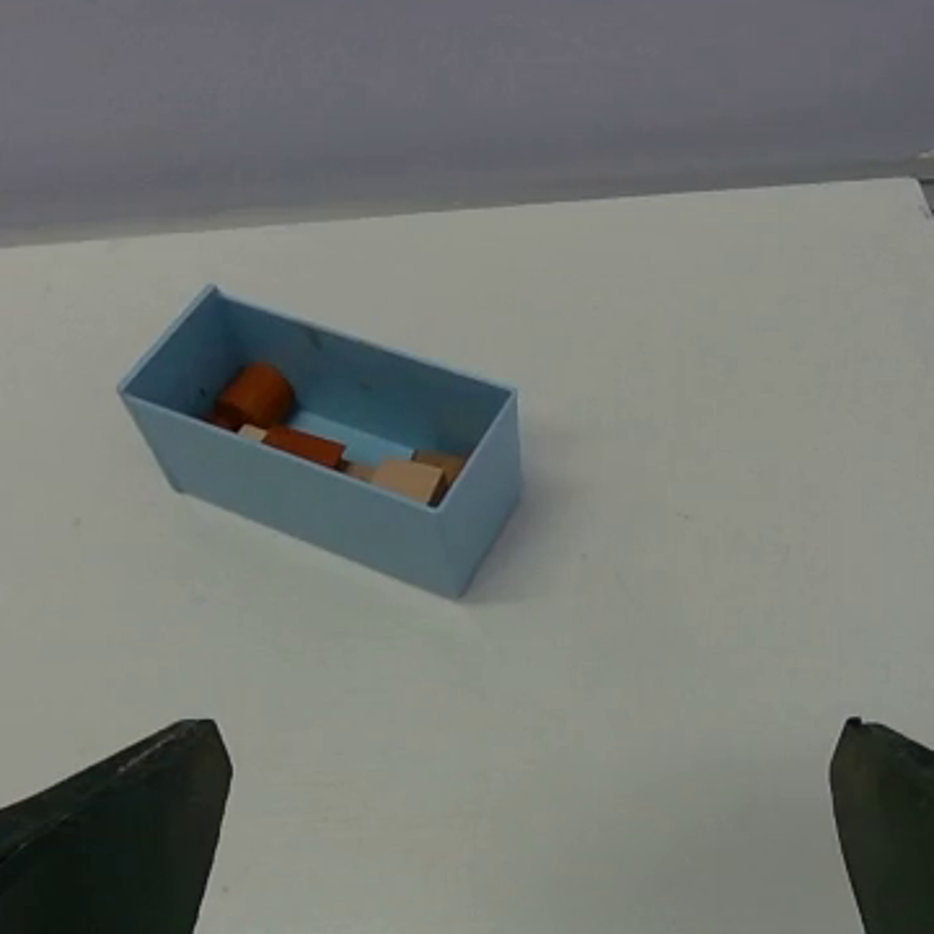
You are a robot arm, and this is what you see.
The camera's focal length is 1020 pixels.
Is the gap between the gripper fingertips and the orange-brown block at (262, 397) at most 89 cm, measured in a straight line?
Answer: yes
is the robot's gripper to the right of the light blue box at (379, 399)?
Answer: yes
